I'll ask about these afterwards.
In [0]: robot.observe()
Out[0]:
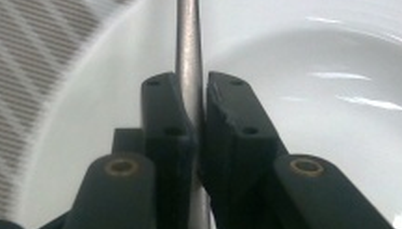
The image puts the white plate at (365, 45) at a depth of 16cm.
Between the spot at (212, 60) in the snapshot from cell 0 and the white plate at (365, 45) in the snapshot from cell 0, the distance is 6cm.
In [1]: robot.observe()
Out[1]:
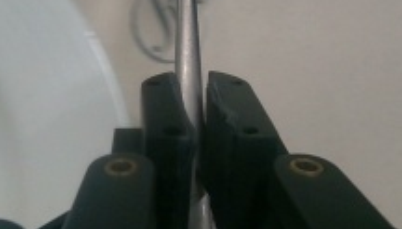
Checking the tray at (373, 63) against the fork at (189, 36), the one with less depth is the fork.
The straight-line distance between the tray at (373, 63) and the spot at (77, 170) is 13cm.
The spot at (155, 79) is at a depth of 11cm.
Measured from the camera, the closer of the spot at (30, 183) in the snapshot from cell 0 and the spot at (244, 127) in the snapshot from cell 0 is the spot at (244, 127) in the snapshot from cell 0.
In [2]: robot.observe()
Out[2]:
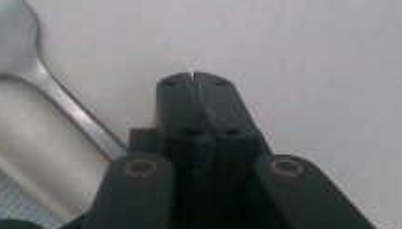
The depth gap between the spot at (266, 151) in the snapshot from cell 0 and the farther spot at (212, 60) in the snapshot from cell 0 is 6cm.
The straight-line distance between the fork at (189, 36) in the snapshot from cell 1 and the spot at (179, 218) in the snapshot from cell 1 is 5cm.
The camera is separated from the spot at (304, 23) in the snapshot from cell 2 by 13cm.
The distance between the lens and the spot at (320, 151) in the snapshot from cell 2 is 12cm.
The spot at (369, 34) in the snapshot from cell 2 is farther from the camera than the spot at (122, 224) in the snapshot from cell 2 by 7cm.
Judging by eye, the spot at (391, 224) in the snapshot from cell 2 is 12cm from the camera.
